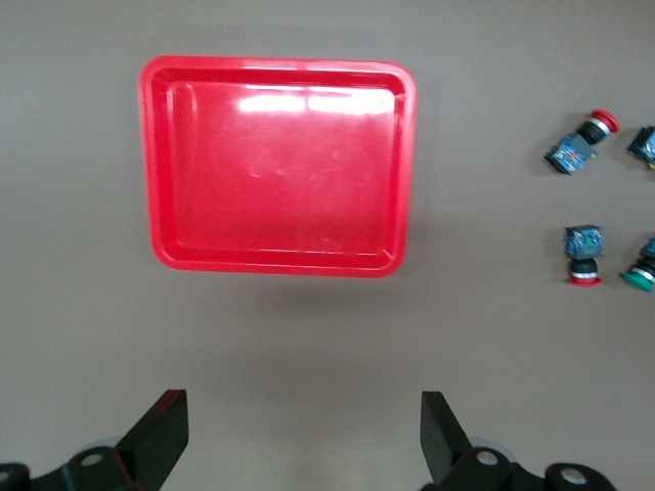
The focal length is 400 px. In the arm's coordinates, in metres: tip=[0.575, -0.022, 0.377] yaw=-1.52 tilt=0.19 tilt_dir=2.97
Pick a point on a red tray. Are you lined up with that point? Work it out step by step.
Red tray: at (278, 159)
Spot straight below the gripper: (334, 219)
Error right in the image ≈ -0.070 m
Error up in the image ≈ 0.082 m
Image right, in the arm's axes = (cos(yaw), sin(yaw)) = (cos(-1.52), sin(-1.52)) = (0.051, -0.999)
Image up, in the arm's axes = (-sin(yaw), cos(yaw)) = (0.999, 0.051)
Move = error right * image right + error up * image up = -0.070 * (0.051, -0.999) + 0.082 * (0.999, 0.051) = (0.078, 0.074) m
Target = tip + move = (0.575, -0.022) + (0.078, 0.074) = (0.653, 0.052) m
Length of the move = sqrt(0.078^2 + 0.074^2) = 0.108 m
Lined up (within 0.02 m)? 0.108 >= 0.02, so no
